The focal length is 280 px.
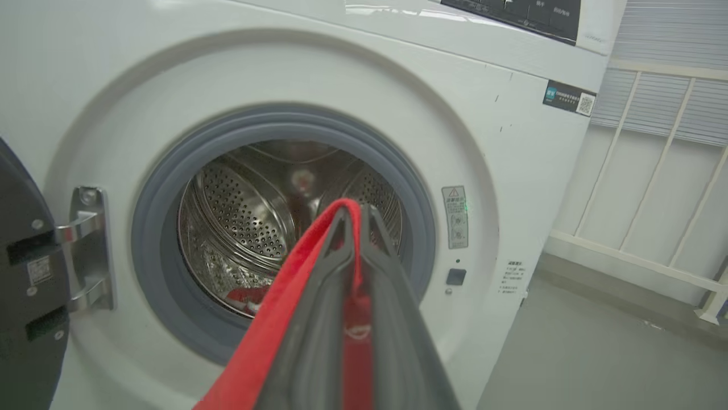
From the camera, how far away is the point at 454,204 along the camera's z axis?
0.333 metres

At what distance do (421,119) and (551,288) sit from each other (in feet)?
4.822

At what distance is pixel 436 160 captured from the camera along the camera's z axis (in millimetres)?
311

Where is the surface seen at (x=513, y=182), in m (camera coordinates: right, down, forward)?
(0.171, -0.018, 0.314)

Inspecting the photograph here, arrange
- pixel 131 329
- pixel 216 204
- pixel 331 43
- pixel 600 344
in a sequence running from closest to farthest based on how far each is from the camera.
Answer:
1. pixel 331 43
2. pixel 131 329
3. pixel 216 204
4. pixel 600 344

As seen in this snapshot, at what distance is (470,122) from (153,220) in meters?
0.345

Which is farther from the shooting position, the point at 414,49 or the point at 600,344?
the point at 600,344

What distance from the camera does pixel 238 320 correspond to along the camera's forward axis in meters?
0.413

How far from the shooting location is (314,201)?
2.335 ft

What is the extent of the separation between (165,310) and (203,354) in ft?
0.250

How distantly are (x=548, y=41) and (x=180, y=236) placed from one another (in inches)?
19.17

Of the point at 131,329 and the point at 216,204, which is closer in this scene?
the point at 131,329

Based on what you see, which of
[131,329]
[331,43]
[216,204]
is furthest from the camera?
[216,204]

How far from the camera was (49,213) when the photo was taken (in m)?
0.233

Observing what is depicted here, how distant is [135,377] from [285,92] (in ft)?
1.288

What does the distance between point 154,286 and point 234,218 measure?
0.390 m

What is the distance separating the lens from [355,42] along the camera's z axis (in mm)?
249

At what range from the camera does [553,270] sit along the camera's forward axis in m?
1.457

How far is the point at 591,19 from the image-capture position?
0.274 meters

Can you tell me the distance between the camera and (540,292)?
1292 mm

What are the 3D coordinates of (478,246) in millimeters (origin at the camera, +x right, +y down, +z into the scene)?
(148, 61, 353)

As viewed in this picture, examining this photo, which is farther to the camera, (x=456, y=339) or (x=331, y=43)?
(x=456, y=339)

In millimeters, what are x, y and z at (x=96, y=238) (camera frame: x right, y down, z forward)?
(-275, 41, 282)
